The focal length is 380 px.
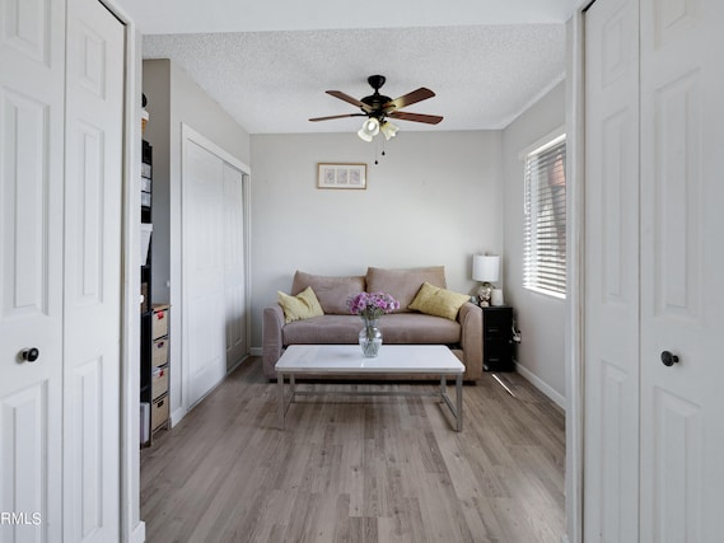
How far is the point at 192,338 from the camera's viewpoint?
122 inches

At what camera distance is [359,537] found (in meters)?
1.66

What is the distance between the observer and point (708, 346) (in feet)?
3.06

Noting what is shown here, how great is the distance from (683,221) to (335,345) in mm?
2761

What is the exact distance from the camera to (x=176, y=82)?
9.23 ft

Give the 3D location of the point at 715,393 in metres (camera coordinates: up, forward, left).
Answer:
(-0.29, 0.91, -0.84)

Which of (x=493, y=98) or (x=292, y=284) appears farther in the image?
(x=292, y=284)

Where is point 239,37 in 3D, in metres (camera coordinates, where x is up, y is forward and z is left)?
(1.54, 2.50, 0.80)

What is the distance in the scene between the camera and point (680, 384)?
1.01m

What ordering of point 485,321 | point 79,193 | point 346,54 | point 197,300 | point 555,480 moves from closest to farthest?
1. point 79,193
2. point 555,480
3. point 346,54
4. point 197,300
5. point 485,321

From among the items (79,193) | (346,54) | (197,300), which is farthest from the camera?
(197,300)

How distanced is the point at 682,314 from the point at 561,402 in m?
2.42

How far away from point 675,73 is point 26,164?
5.85ft

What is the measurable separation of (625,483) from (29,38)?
2.22 m

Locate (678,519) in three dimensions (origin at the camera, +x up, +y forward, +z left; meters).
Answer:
(-0.66, 1.02, -0.84)

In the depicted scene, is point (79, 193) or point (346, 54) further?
point (346, 54)

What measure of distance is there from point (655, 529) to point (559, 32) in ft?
8.76

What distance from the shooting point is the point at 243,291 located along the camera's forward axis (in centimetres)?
440

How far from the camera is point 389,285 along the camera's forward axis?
434 centimetres

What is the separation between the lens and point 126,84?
1.52 meters

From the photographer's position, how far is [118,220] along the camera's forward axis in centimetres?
149

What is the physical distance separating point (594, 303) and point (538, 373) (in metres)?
2.47

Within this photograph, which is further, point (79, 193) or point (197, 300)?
point (197, 300)
